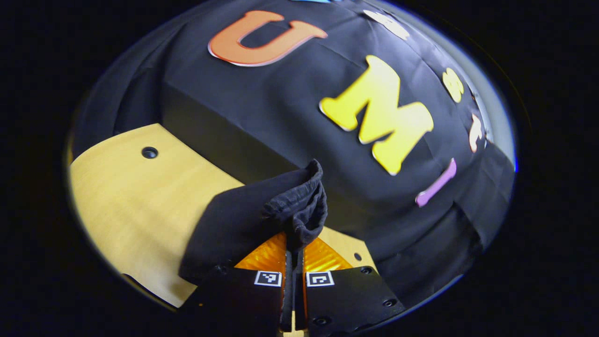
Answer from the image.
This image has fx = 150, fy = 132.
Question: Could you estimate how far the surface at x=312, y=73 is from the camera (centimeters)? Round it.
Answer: About 29cm.

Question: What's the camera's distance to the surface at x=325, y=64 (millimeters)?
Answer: About 277mm.

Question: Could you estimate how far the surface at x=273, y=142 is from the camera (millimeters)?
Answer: About 369mm.

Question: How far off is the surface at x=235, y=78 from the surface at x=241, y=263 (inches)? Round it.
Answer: About 16in.

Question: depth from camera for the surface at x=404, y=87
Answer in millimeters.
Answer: About 284mm.

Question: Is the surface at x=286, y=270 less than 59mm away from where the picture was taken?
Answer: No.

